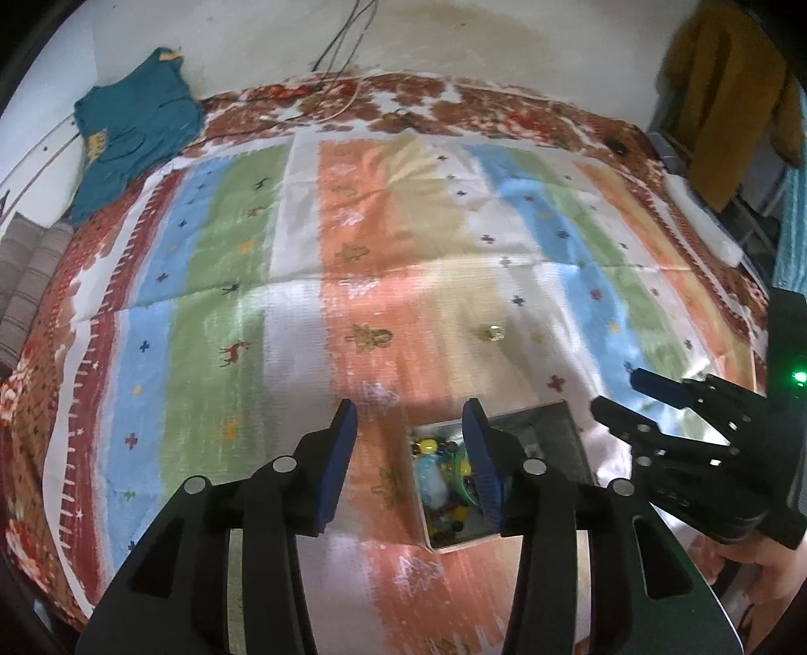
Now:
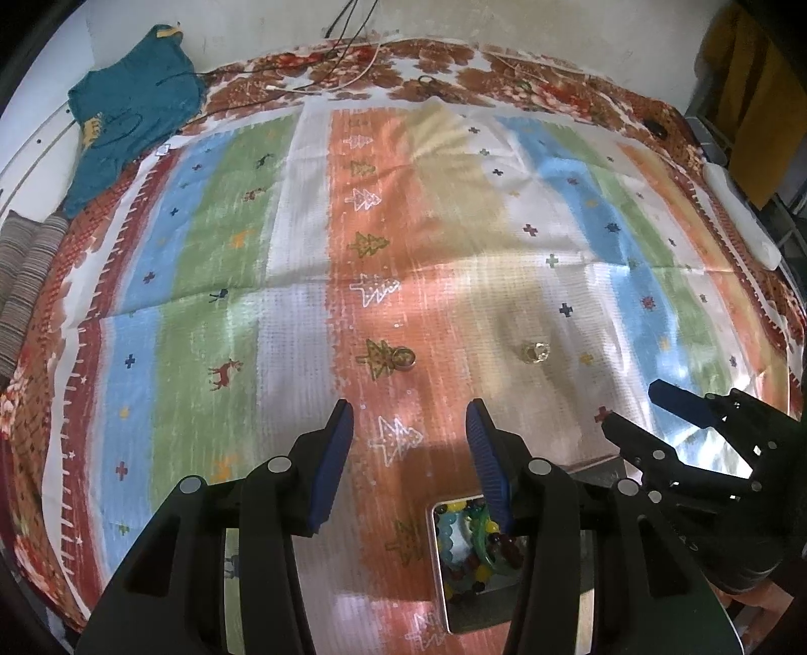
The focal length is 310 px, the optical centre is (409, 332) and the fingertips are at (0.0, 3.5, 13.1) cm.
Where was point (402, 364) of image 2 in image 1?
[382, 342]
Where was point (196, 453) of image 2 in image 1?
[206, 420]
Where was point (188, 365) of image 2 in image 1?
[200, 346]
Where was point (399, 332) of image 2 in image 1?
[379, 318]
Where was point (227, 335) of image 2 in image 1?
[237, 321]
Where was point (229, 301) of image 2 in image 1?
[239, 293]
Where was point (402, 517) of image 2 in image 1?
[385, 464]
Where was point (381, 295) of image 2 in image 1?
[364, 289]
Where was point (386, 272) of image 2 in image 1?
[368, 272]
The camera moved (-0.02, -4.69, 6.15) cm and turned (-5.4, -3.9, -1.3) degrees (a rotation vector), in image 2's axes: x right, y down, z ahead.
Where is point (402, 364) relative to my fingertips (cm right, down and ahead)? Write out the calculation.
Same point in image 1: (382, 342)
Lens distortion: small
With the camera's turn undone = (382, 342) rotated by (5.4, 3.9, 1.3) degrees = (403, 312)
Shift in y = 312 - 364 = -52 px
Pixels from centre = 312 - 332 = -20 px
Depth = (focal length * move down - pixels from centre * move ahead) / shift = (310 * (-4.69) - (-20) * 6.15) / (-52) = (-1453.9 - (-123)) / (-52) = -1330.9 / (-52) = 25.6 cm
Right of the camera = (x - centre x) * depth / focal length = (402 - 409) * 25.6 / 310 = -0.6 cm
Down from the camera = (y - centre y) * depth / focal length = (364 - 332) * 25.6 / 310 = 2.6 cm
Offset = (right, down, depth) - fingertips = (-0.6, 2.6, 25.6) - (0.0, 3.5, 13.1) = (-0.6, -0.9, 12.5) cm
Is that point where the fingertips would close? no
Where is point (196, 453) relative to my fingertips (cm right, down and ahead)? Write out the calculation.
Same point in image 1: (206, 420)
Lens distortion: too large to triangulate
Estimated depth ≈ 19.9 cm
Right of the camera ≈ -17.6 cm
Down from the camera ≈ 10.0 cm
Offset = (right, down, depth) - fingertips = (-17.6, 10.0, 19.9) - (0.0, 3.5, 13.1) = (-17.6, 6.5, 6.8) cm
Is that point where the fingertips would close? no
